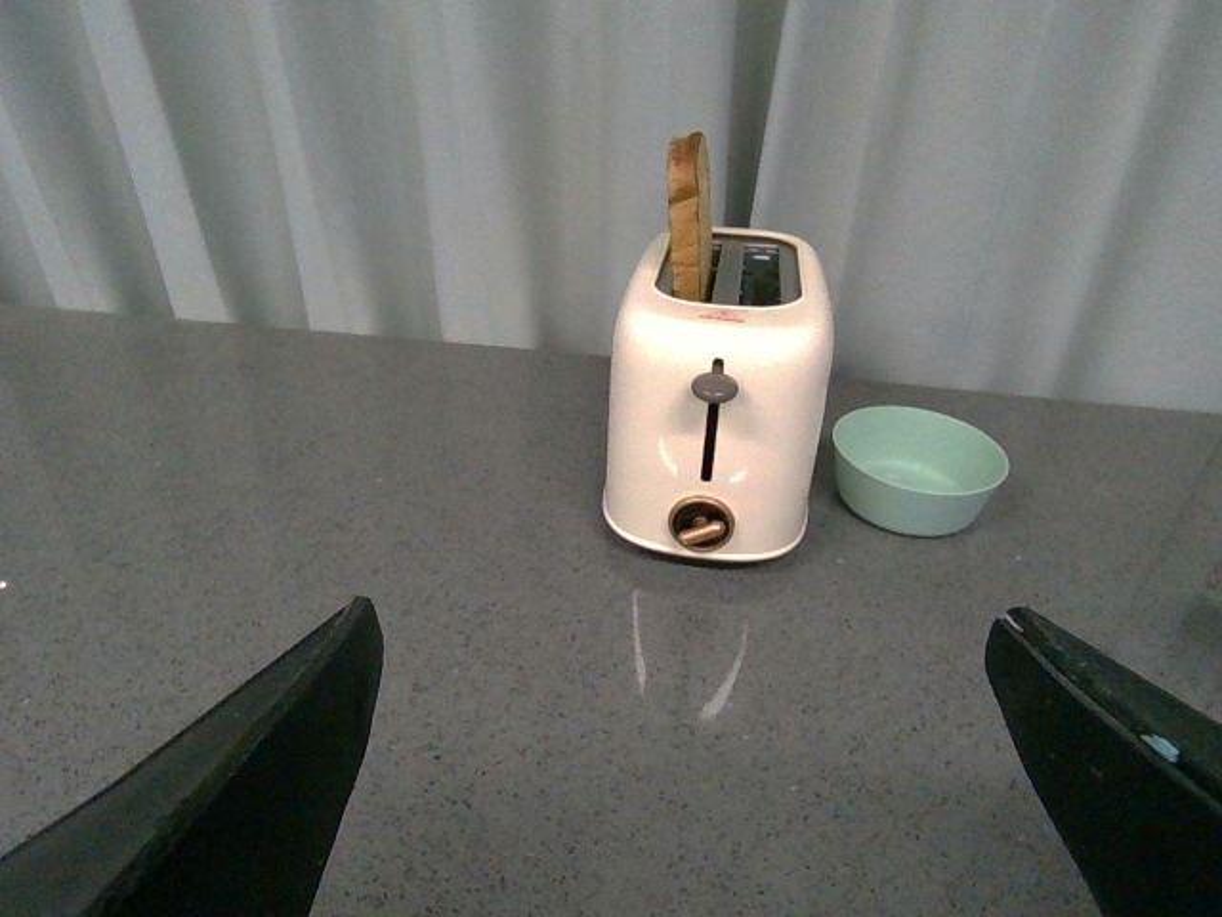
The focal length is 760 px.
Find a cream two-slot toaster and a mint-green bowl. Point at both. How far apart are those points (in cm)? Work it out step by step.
Cream two-slot toaster: at (718, 381), depth ~ 39.0 cm
Mint-green bowl: at (919, 472), depth ~ 58.3 cm
Offset in the image plane ~ 18.8 cm
Depth offset = 58.3 - 39.0 = 19.3 cm
Total distance = sqrt(offset in the image plane**2 + depth offset**2) = sqrt(18.8**2 + 19.3**2) = 26.9 cm
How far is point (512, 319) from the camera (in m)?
0.765
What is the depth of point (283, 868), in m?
0.078
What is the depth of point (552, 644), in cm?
42.8
